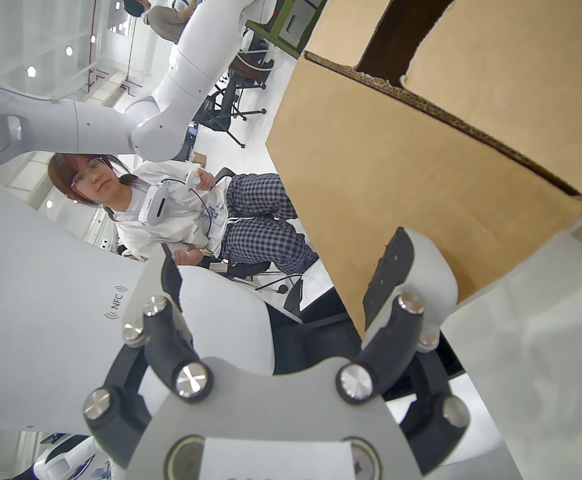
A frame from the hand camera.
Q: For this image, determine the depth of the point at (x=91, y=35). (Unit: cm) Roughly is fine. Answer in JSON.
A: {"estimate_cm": 409}
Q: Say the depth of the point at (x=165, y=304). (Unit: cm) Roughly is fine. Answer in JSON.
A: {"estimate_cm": 8}
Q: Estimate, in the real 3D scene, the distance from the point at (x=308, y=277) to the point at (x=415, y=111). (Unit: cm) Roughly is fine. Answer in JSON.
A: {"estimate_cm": 73}
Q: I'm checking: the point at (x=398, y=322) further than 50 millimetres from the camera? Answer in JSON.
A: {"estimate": true}
